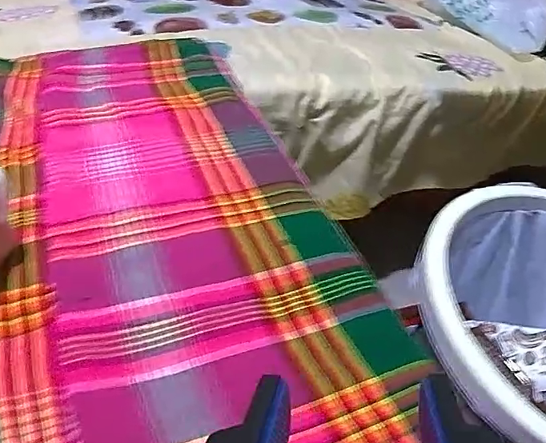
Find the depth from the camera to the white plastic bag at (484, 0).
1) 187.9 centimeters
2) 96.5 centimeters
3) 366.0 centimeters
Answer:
2) 96.5 centimeters
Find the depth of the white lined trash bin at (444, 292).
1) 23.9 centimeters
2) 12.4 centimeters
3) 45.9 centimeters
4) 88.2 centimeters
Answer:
1) 23.9 centimeters
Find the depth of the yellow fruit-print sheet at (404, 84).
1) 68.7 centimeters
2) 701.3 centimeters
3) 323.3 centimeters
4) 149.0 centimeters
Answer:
1) 68.7 centimeters
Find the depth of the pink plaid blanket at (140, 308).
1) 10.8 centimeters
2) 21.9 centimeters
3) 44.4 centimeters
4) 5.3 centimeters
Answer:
2) 21.9 centimeters
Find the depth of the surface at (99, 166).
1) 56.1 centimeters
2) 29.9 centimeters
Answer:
2) 29.9 centimeters
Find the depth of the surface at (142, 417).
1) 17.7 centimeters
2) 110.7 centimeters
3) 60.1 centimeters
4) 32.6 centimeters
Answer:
1) 17.7 centimeters
